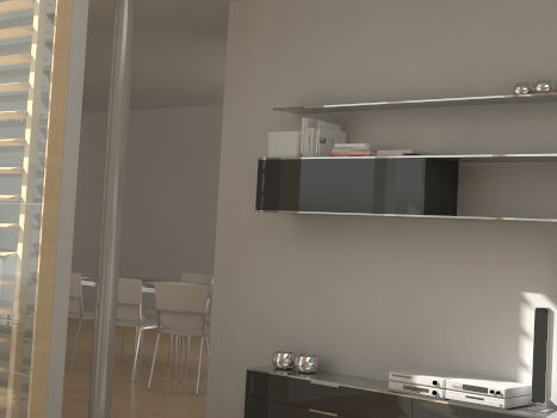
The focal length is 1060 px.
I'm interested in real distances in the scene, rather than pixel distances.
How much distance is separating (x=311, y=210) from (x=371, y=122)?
616 mm

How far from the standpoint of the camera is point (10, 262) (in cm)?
569

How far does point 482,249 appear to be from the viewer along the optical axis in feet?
17.6

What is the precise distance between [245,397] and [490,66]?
7.62 feet

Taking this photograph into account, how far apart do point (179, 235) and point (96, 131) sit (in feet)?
7.28

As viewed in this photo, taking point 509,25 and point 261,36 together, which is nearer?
point 509,25

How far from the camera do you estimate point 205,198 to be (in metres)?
12.6

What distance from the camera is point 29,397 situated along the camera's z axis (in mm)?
5796

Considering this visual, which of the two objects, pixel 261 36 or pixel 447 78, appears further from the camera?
pixel 261 36

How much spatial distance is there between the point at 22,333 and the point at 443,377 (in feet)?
7.34

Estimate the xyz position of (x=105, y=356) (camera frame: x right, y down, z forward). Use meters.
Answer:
(-0.96, 0.82, 6.07)

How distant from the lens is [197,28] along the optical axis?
7776mm

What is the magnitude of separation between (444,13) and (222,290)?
89.5 inches

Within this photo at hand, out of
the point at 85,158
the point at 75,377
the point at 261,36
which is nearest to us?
the point at 261,36

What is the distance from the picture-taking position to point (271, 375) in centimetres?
596

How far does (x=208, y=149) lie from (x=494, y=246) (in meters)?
7.57

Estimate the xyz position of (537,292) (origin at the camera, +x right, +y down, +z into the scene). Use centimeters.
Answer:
(127, 41, 513)

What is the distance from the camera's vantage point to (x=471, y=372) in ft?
17.7

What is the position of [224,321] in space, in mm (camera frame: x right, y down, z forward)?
(-330, 702, 6682)

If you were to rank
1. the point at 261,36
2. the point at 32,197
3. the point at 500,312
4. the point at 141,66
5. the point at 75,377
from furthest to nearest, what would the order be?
the point at 141,66, the point at 75,377, the point at 261,36, the point at 32,197, the point at 500,312

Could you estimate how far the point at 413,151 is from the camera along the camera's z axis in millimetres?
5393

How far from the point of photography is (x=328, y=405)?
5649 millimetres

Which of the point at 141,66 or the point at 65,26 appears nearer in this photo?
the point at 65,26
